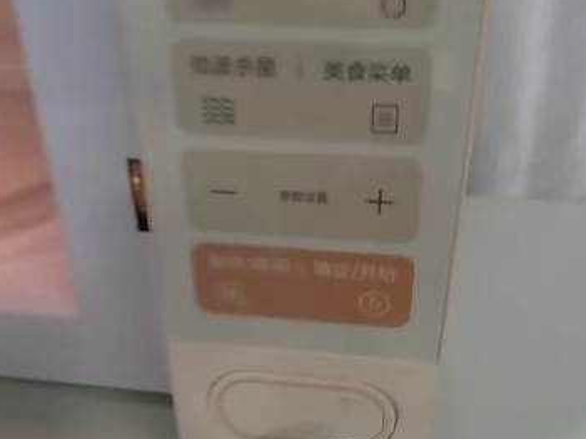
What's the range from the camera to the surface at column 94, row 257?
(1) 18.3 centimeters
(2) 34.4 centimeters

1

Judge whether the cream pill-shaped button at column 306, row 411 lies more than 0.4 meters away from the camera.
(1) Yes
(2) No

2

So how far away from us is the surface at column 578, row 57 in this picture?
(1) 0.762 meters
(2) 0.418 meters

2

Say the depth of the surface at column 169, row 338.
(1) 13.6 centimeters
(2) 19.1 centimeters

2

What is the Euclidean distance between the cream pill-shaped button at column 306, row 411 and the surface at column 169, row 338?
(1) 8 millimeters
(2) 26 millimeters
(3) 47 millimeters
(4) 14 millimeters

3

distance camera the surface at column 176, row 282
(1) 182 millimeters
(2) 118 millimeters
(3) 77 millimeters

1

